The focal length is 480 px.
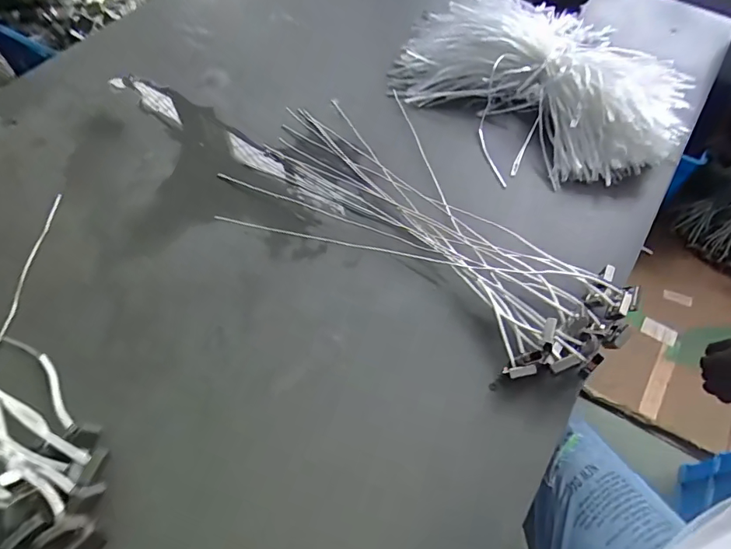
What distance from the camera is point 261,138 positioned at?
0.769 metres

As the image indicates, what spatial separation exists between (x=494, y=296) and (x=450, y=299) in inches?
2.22

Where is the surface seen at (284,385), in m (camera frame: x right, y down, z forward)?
(-0.094, 0.128, 0.559)

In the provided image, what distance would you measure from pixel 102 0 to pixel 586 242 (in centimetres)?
111.7

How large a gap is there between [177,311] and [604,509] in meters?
0.553

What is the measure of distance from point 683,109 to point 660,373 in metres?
0.935

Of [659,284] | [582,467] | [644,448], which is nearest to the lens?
[582,467]

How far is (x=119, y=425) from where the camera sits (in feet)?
1.722

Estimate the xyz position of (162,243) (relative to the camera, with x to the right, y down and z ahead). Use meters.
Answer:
(-0.280, -0.044, 0.668)

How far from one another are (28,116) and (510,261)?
79.4 cm

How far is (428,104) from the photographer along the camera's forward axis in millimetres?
850

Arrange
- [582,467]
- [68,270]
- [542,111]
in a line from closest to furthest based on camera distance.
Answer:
[582,467] → [68,270] → [542,111]

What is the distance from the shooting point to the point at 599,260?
0.864 metres

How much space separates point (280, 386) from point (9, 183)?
0.510 m

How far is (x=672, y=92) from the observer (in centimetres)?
77.1

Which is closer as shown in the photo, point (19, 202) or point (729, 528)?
point (729, 528)

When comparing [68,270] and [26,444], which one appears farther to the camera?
[68,270]

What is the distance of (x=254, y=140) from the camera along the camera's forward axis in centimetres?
76.5

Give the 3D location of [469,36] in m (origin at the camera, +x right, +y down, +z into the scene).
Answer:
(0.186, -0.427, 0.865)

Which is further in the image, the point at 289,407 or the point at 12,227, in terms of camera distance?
the point at 12,227

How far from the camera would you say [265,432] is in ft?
1.786

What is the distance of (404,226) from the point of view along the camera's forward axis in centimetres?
67.5

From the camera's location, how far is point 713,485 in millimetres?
1085
